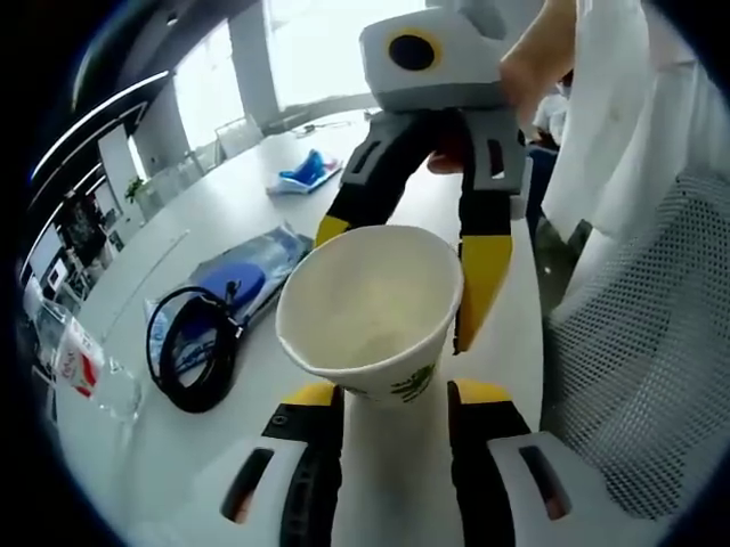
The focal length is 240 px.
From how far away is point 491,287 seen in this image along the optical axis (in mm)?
87

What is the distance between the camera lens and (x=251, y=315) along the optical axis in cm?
17.7

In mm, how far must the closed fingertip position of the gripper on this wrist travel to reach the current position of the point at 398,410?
27

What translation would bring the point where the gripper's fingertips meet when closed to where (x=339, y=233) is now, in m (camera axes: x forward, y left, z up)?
(0.000, 0.024, 0.076)

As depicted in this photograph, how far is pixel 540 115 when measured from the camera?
116.9 centimetres

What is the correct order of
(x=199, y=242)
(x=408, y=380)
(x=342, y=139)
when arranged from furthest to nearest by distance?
(x=342, y=139), (x=199, y=242), (x=408, y=380)

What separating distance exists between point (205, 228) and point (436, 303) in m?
0.446

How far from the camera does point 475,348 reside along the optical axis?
0.150 meters

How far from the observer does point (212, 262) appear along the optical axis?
231mm

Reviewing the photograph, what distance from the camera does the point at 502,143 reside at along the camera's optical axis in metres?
0.096

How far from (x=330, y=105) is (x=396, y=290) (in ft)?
8.281

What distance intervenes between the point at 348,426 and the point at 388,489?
45 millimetres

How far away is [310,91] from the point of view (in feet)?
6.013

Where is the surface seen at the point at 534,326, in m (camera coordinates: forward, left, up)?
(0.153, -0.107, -0.033)

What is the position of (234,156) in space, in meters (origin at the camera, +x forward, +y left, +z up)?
(1.529, 1.303, 1.050)

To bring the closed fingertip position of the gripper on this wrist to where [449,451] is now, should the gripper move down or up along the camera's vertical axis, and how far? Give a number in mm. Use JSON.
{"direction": "down", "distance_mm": 43}

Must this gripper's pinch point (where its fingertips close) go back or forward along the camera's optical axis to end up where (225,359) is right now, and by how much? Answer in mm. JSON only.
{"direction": "forward", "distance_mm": 21}

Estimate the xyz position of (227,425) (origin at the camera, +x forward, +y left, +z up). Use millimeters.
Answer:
(120, 114, -102)

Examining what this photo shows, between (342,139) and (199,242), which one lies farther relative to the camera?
(342,139)

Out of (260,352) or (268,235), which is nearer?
(260,352)

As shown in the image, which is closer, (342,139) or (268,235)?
(268,235)

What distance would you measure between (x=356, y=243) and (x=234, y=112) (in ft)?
11.953

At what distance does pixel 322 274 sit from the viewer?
107 mm

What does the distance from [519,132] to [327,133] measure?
0.880 metres

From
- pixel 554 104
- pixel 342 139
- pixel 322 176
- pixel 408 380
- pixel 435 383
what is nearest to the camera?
pixel 408 380

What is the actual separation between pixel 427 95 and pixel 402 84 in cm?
1.5

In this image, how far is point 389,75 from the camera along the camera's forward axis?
0.095m
